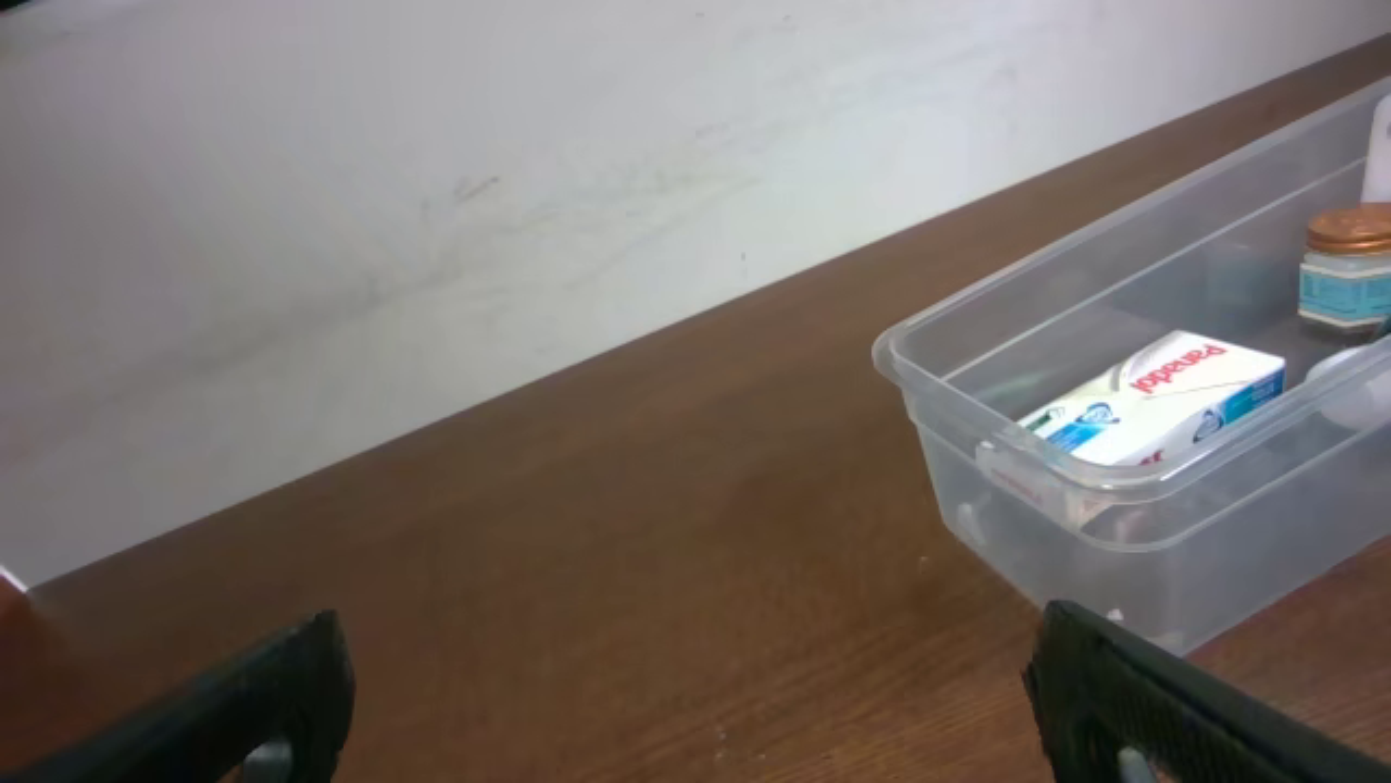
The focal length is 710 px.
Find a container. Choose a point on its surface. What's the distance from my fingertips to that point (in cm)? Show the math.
Where the fingertips would meet: at (690, 644), depth ~ 9.5 cm
Container: at (1229, 520), depth ~ 21.6 cm
Forward = object depth - fingertip depth = 21.6 - 9.5 = 12.1 cm
Right of the fingertips ~ 16.5 cm
Down from the fingertips ~ 0.5 cm
Straight-line distance = sqrt(forward**2 + right**2 + down**2) = sqrt(12.1**2 + 16.5**2 + 0.5**2) = 20.5 cm
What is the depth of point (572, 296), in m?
0.605
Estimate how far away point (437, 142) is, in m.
0.532
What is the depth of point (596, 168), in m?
0.563
